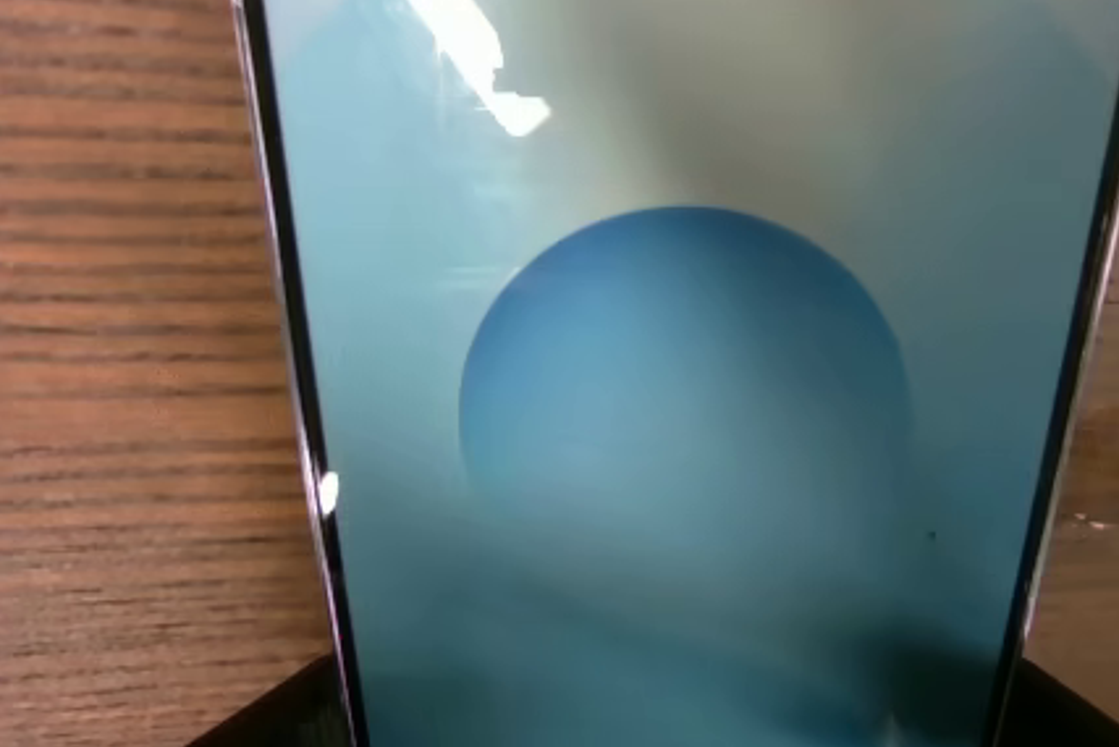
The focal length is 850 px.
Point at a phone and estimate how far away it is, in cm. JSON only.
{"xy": [698, 166], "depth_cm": 6.3}
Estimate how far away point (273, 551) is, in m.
0.089
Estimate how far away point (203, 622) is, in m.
0.091
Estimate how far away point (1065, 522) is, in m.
0.112
